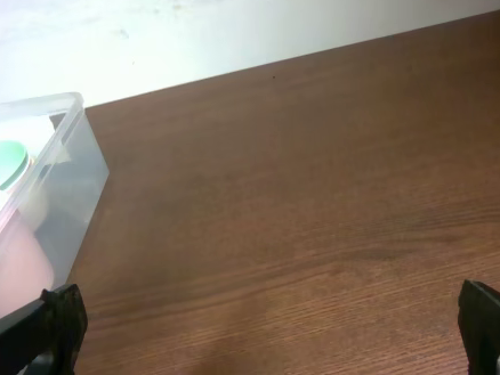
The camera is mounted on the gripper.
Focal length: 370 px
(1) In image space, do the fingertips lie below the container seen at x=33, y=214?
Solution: Yes.
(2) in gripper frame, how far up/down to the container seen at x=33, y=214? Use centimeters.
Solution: Move 7.6 centimeters down.
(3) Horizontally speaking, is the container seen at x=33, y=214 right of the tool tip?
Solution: No.
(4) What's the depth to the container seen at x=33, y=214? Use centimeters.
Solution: Maybe 27.7 centimeters.
